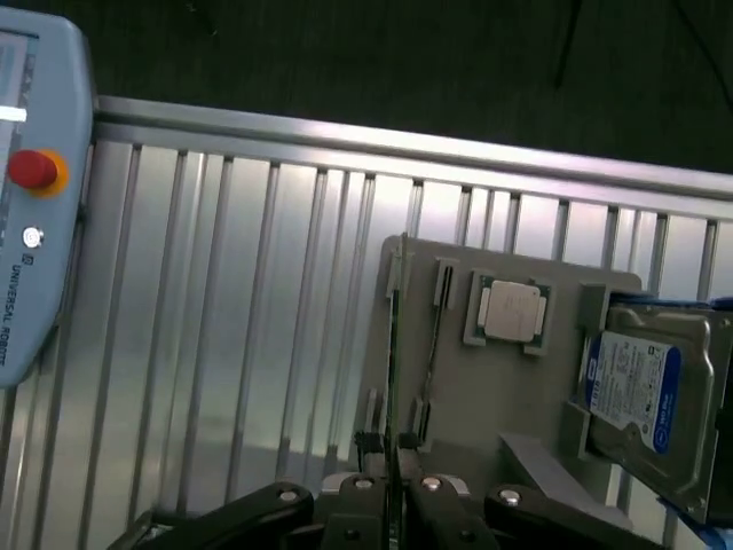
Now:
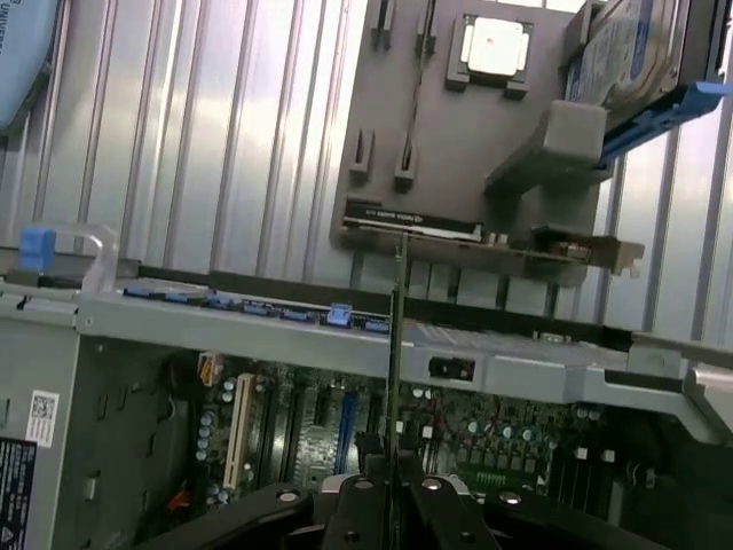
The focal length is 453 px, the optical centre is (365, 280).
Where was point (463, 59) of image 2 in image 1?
[479, 323]
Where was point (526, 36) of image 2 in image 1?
[543, 299]
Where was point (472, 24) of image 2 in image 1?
[489, 287]
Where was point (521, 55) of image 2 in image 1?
[538, 319]
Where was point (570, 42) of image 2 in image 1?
[588, 313]
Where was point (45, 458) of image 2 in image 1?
out of view
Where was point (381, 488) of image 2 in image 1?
on the gripper
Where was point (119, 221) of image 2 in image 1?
[133, 469]
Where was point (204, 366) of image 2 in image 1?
out of view
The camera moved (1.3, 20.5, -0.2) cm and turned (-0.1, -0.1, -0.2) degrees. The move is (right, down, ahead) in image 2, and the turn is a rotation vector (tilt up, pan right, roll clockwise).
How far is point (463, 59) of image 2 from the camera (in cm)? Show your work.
In image 1: (479, 323)
Lens distortion: small
With the camera's turn undone = (479, 323) rotated by (0.1, 0.1, 0.2) degrees = (480, 323)
Shift in y = 323 - 59 = 264 px
Pixels from centre = 323 - 280 = 43 px
Depth = (focal length · move down - pixels from centre · move ahead) / shift = (453 · 20.5 - 43 · (-0.2)) / 264 = (9286.5 - (-8.6)) / 264 = 9295.1 / 264 = 35.2 cm
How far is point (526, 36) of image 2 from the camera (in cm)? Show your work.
In image 1: (543, 299)
Lens distortion: small
With the camera's turn undone = (543, 299) rotated by (0.1, 0.1, 0.2) degrees = (544, 299)
Shift in y = 299 - 36 = 263 px
Pixels from centre = 299 - 280 = 19 px
Depth = (focal length · move down - pixels from centre · move ahead) / shift = (453 · 20.5 - 19 · (-0.2)) / 263 = (9286.5 - (-3.8)) / 263 = 9290.3 / 263 = 35.3 cm
